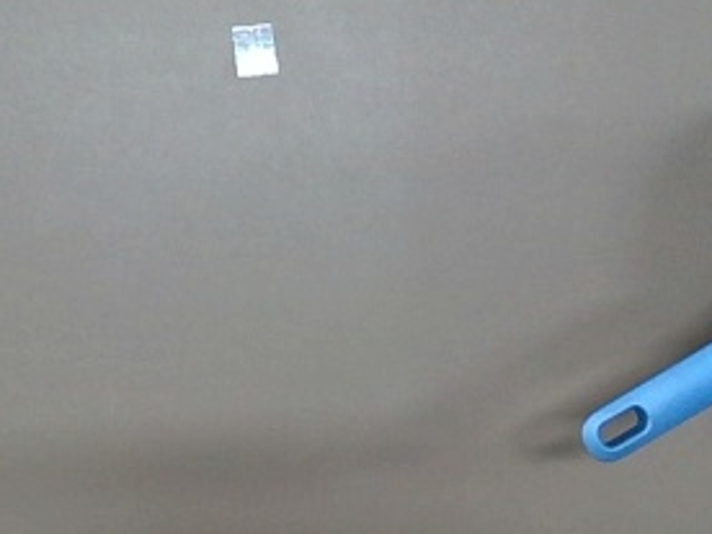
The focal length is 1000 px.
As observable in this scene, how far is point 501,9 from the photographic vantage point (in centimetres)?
61.8

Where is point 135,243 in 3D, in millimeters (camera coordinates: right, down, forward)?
(-136, -14, 607)

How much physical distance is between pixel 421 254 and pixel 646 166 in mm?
150

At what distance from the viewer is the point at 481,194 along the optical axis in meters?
0.625

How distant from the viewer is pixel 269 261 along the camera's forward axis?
0.615 meters

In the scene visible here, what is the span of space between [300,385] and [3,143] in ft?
0.769

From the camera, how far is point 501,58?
620mm

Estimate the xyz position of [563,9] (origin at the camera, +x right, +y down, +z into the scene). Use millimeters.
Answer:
(126, -158, 621)

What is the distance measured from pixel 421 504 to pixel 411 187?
7.85 inches

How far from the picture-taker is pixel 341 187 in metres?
0.616

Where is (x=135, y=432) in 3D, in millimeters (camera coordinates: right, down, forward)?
(-138, 103, 614)

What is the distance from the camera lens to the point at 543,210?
2.063 feet

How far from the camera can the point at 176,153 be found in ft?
1.985

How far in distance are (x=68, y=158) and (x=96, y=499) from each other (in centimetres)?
21.2

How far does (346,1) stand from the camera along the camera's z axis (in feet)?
1.996

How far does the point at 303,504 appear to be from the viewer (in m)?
0.627

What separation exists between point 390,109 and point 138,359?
21.9 centimetres

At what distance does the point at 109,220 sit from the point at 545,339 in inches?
11.03
